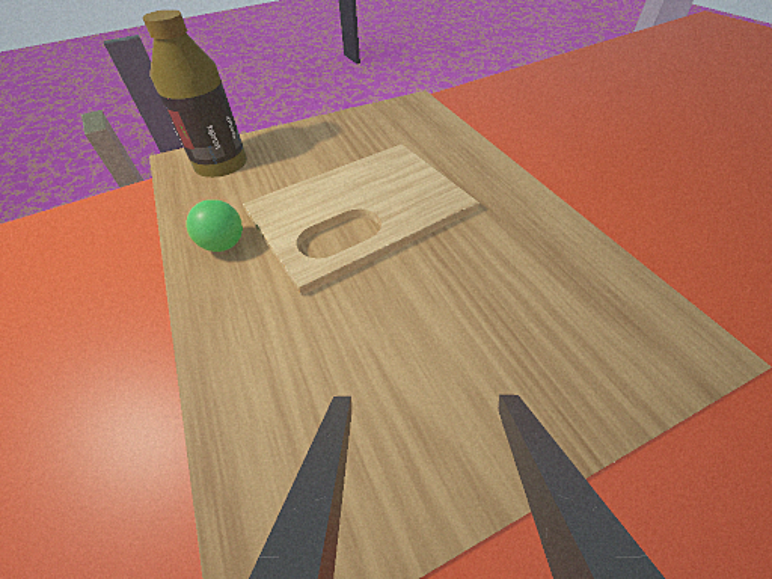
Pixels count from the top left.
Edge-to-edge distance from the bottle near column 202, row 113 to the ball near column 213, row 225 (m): 0.087
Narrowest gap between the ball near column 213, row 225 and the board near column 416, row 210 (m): 0.012
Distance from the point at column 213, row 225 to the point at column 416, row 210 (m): 0.169
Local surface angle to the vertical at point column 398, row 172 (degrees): 90
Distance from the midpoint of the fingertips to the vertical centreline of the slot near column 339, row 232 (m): 0.204
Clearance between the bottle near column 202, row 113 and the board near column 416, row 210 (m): 0.070
